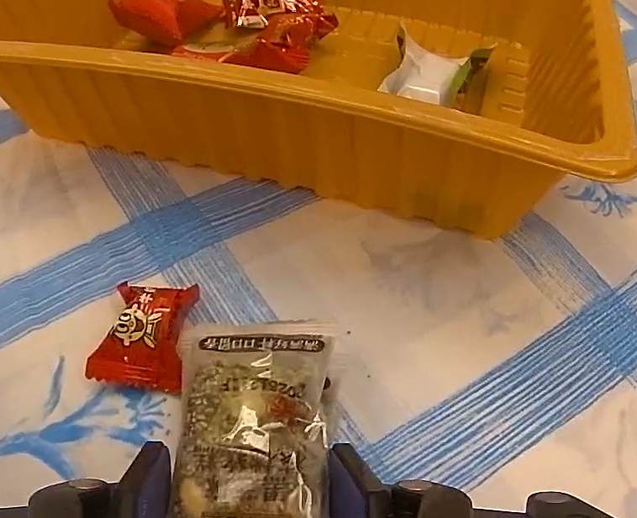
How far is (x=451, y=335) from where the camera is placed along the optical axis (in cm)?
20.2

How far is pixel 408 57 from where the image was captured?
0.872 ft

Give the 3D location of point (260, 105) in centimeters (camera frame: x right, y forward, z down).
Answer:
(-1.8, 20.2, -5.0)

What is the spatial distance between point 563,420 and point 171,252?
0.479ft

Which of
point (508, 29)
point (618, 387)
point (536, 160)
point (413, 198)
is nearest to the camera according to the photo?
point (536, 160)

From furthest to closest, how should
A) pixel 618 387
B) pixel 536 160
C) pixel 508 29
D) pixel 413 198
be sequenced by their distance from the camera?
pixel 508 29 → pixel 413 198 → pixel 618 387 → pixel 536 160

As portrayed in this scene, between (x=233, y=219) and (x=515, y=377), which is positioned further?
(x=233, y=219)

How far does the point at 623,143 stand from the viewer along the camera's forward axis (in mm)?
168

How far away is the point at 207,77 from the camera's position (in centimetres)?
18.4

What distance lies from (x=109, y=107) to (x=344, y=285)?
11.3cm

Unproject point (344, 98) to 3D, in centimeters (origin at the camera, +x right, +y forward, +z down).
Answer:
(0.8, 17.5, -4.6)

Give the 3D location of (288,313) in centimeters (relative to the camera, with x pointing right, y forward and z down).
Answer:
(-1.0, 20.7, 1.8)

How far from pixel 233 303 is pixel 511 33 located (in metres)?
0.230

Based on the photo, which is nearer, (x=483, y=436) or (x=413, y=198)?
(x=483, y=436)

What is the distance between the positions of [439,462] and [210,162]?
5.71 inches

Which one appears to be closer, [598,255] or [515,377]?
[515,377]

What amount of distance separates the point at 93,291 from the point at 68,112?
8.3 cm

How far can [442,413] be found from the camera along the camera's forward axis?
18.4 centimetres

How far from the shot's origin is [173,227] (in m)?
0.230

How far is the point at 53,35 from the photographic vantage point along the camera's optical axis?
0.280 meters

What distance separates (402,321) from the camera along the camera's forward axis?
0.206 m

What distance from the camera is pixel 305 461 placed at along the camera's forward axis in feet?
0.485

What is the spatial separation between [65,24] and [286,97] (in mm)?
176
